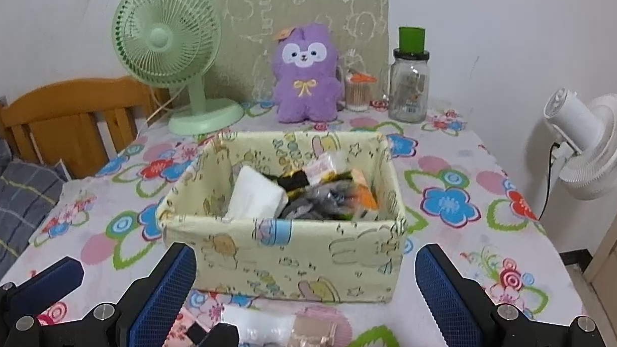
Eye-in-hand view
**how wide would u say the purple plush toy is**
13.1 cm

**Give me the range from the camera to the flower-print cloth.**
37.2 cm

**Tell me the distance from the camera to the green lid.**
51.6 cm

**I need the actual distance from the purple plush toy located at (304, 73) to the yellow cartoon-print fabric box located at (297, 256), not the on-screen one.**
43.9 cm

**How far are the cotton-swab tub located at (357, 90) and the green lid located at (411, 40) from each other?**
16.0 cm

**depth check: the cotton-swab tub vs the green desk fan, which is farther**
the cotton-swab tub

